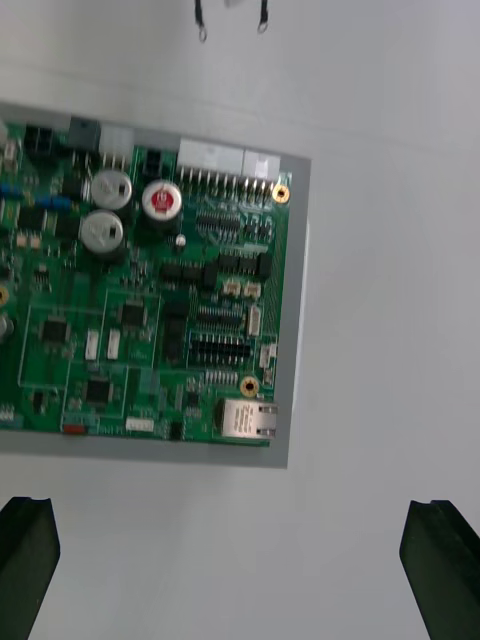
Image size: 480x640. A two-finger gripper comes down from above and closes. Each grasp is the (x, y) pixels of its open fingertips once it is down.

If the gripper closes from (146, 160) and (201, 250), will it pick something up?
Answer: Yes

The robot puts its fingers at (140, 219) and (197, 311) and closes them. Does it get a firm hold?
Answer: No

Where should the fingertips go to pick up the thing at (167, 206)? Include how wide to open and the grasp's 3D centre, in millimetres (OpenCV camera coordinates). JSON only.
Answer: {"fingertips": [[155, 160], [170, 261]], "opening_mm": 50, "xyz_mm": [-34, -53, 187]}

